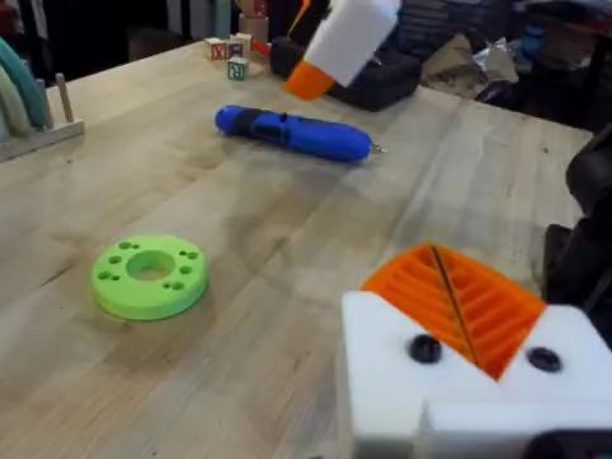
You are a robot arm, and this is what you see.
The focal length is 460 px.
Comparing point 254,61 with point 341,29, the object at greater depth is point 254,61.
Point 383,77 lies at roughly 737 mm from the camera.
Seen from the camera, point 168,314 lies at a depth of 360 mm.
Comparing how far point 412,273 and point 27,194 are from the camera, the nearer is point 412,273.
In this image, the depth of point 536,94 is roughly 1723 mm.
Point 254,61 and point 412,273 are 838 mm apart.
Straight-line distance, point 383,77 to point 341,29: 482 mm.
